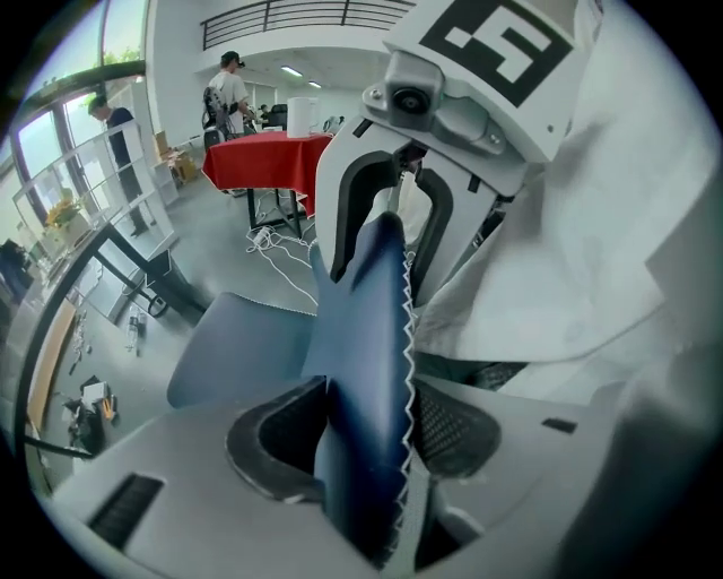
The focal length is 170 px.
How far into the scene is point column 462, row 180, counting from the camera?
Approximately 3.2 inches
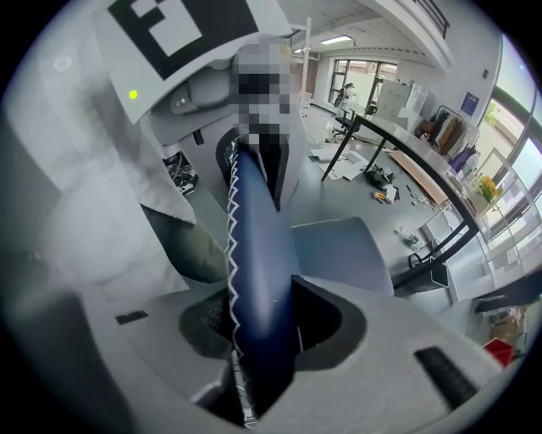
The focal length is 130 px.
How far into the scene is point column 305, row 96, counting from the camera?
Approximately 129.1 inches
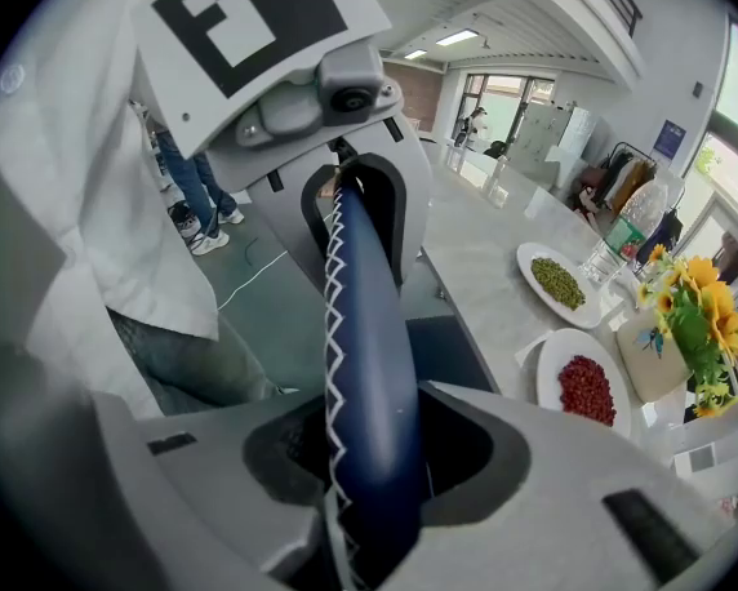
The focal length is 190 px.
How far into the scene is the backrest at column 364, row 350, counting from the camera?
Approximately 2.9 inches
